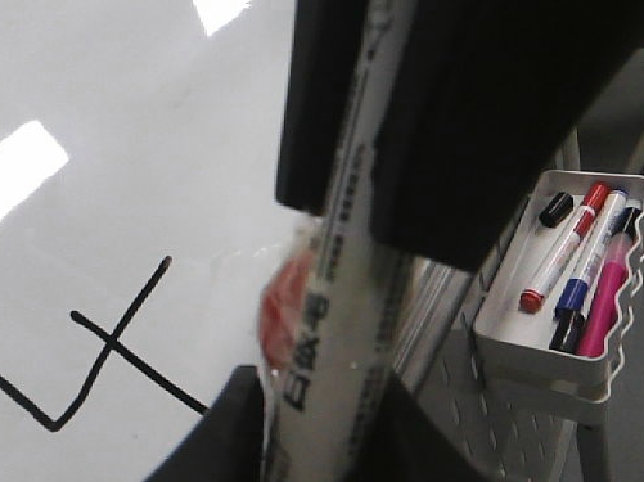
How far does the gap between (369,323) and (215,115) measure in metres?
0.21

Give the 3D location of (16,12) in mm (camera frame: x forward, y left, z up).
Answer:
(270, 131, 98)

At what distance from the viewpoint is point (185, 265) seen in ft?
0.80

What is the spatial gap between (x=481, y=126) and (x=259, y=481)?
0.198 feet

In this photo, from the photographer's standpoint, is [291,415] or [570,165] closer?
[291,415]

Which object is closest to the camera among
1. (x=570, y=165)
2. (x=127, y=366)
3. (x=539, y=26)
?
(x=539, y=26)

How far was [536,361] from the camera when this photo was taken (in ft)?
1.49

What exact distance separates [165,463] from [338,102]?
0.188 ft

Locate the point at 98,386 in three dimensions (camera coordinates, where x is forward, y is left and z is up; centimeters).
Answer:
(21.0, 7.4, -4.8)

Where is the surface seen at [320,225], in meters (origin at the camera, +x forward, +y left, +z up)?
(0.102, 0.000, 0.003)

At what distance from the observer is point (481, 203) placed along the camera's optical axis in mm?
93

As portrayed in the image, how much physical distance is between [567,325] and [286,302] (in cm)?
39.3

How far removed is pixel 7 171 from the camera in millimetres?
234

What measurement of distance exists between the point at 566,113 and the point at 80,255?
0.606 feet

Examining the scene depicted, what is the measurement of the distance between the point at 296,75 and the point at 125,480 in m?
0.15

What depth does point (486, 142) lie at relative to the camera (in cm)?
8.9

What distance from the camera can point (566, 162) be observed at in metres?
0.59

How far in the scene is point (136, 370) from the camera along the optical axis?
217mm

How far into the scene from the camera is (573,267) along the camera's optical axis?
19.88 inches

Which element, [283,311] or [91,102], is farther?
[91,102]

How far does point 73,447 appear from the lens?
0.651 ft

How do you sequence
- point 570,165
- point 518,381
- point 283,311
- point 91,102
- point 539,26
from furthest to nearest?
1. point 570,165
2. point 518,381
3. point 91,102
4. point 283,311
5. point 539,26

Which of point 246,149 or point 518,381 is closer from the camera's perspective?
point 246,149
